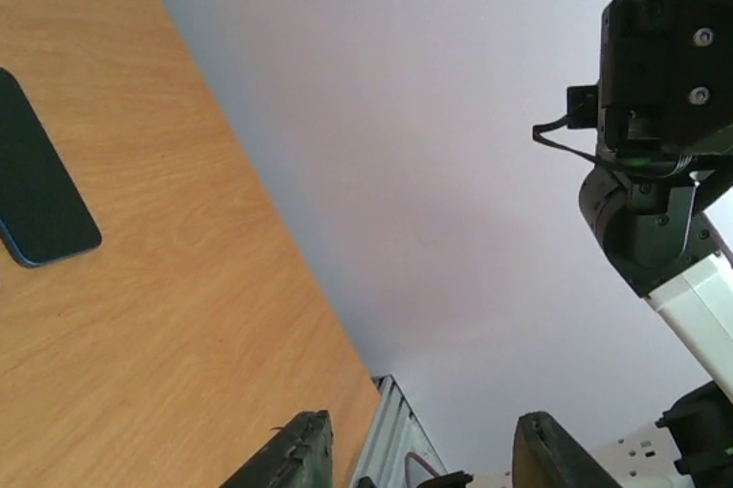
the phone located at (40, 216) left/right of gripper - Left
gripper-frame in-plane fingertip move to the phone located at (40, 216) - Left by 27 cm; down by 7 cm
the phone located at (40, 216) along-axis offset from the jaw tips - 27 cm
